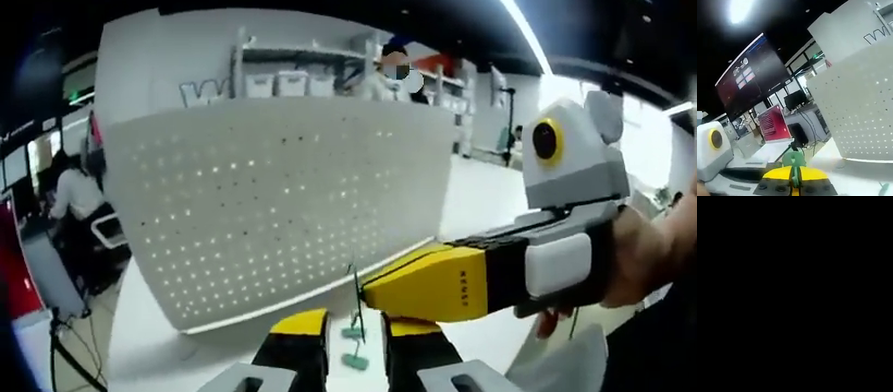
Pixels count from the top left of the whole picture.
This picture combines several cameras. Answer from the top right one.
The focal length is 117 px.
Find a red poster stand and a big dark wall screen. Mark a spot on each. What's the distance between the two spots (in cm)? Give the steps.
Red poster stand: pixel (773, 126), depth ≈ 80.1 cm
Big dark wall screen: pixel (749, 82), depth ≈ 67.2 cm
Difference across the image ≈ 31.1 cm
Depth difference = 80.1 - 67.2 = 12.9 cm
Distance = sqrt(difference across the image^2 + depth difference^2) = sqrt(31.1^2 + 12.9^2) = 33.7 cm
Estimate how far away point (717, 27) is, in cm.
128.3
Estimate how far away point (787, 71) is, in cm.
57.8
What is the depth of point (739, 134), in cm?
486.9
